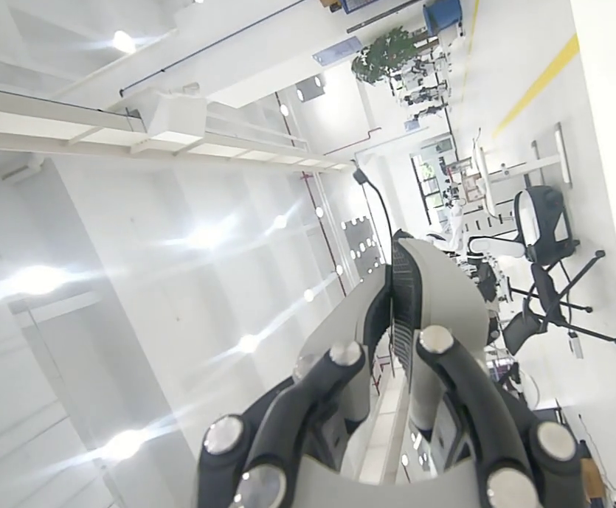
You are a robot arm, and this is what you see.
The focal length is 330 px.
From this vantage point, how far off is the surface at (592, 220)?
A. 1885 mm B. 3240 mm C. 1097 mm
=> A
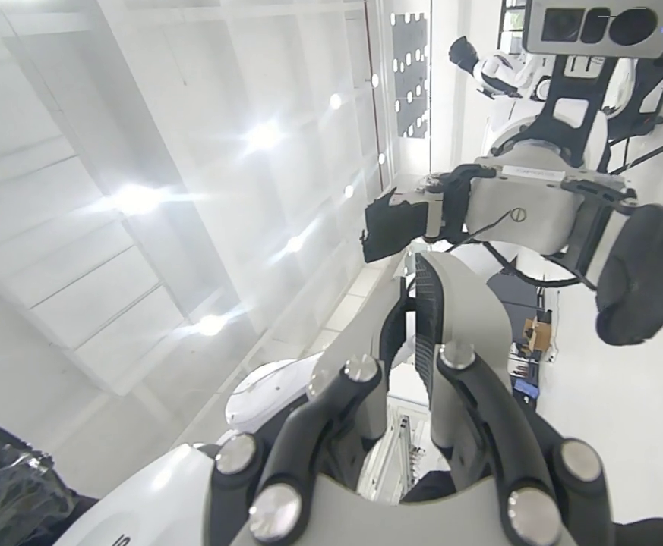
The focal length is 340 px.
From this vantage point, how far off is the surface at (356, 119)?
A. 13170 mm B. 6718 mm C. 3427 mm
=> B
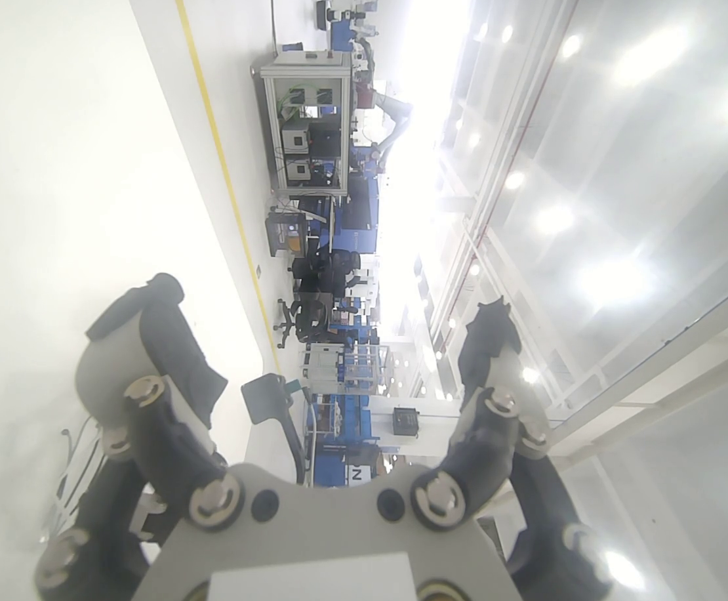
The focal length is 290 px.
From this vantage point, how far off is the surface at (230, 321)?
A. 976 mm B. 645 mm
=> B
